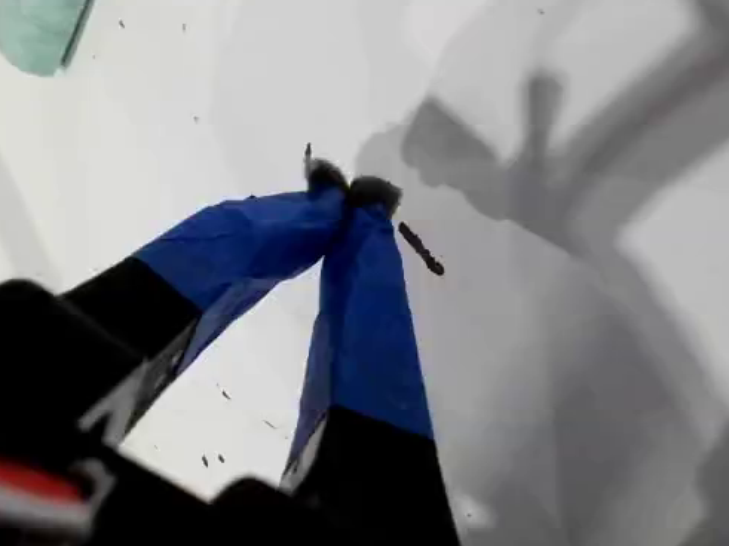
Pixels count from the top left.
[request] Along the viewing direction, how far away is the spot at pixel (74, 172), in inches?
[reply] ~11.6 in
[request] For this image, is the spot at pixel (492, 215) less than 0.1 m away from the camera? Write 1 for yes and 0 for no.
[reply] 0
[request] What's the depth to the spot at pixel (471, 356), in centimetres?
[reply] ~19.0 cm
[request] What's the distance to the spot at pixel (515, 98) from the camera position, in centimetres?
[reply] ~17.1 cm
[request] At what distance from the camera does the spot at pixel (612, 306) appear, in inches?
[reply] ~6.5 in
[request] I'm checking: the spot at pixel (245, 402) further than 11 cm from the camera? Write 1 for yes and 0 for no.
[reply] 1
